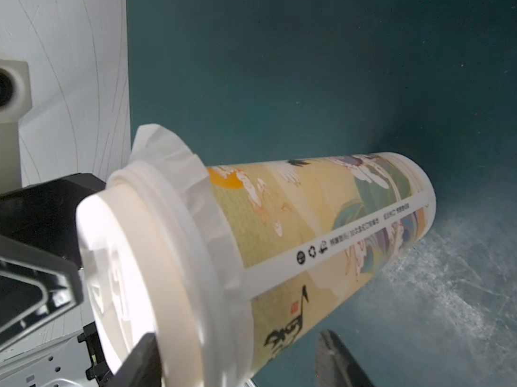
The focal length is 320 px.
Prompt: The cup @ (225, 255) — how much sideways and how much up or down to line up? Reply in plain English.
Response: Approximately 0.1 cm left and 2.8 cm up.

Prompt: How much more must the gripper move forward for its fingers to be level with the cup @ (225, 255)? Reply in plain English.
Response: Approx. 0.9 cm.

